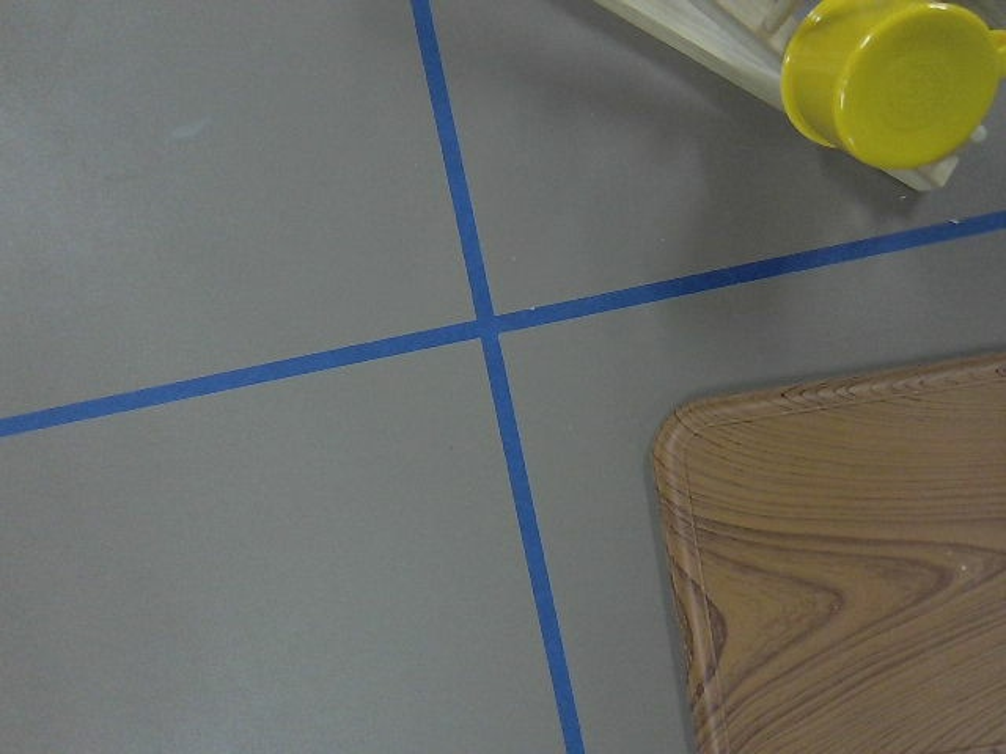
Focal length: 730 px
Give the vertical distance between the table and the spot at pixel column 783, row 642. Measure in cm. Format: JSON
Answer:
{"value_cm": 1.6}
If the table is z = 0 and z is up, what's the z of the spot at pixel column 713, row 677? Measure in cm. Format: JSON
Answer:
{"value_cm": 1.6}
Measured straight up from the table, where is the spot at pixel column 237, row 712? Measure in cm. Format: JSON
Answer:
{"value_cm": 0.0}
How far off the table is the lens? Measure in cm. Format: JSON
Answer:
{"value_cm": 40.7}
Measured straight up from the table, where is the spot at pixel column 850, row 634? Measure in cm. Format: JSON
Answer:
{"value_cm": 1.7}
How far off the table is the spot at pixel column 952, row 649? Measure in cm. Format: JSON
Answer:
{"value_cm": 1.7}
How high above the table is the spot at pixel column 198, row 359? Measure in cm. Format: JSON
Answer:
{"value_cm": 0.0}
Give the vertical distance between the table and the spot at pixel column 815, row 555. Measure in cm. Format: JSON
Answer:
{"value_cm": 1.6}
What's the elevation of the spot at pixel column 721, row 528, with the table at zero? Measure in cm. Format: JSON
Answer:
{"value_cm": 1.5}
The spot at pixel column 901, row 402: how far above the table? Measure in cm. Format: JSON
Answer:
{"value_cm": 1.5}
